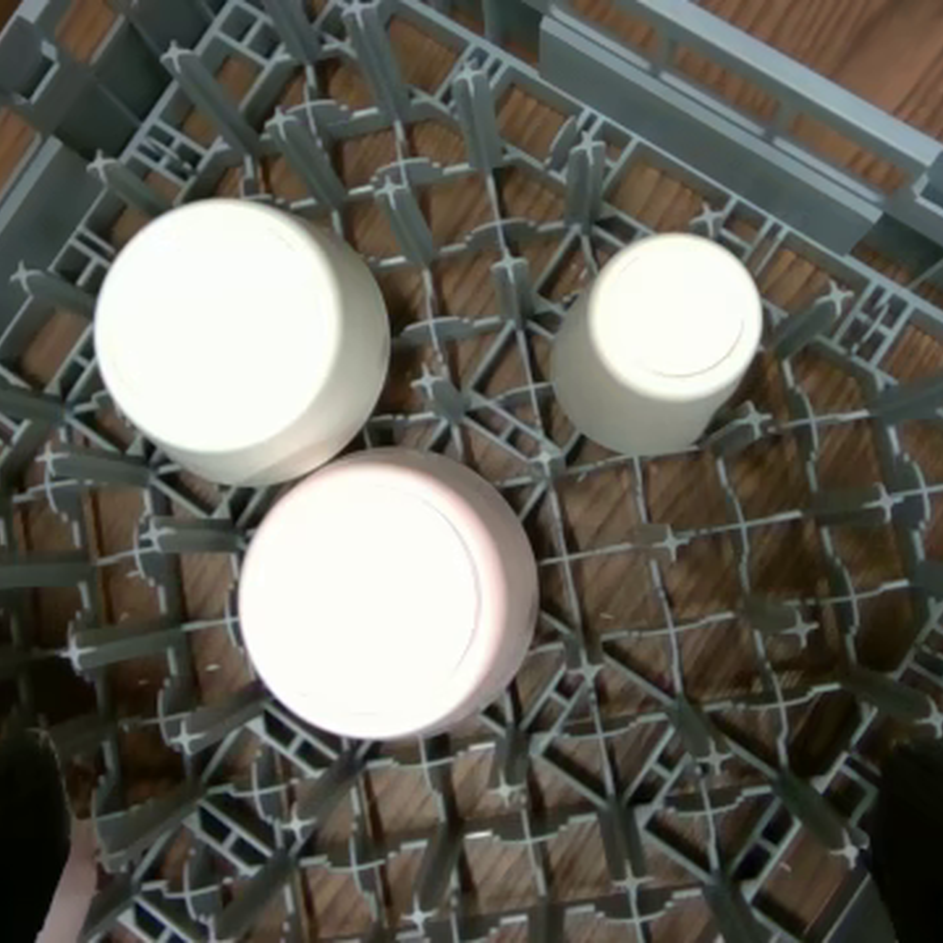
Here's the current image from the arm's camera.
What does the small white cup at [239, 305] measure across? 113 mm
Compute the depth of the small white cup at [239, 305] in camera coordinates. 320 mm
